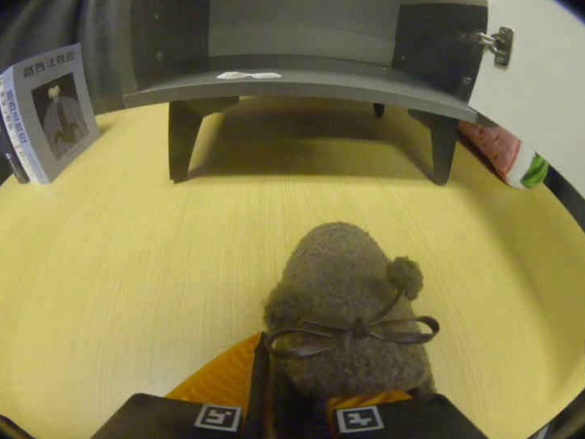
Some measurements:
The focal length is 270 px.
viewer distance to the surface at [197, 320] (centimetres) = 17.0
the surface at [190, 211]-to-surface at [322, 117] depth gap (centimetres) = 19.5
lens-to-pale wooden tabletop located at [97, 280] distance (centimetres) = 18.2
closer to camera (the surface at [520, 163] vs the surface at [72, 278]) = surface at [72, 278]
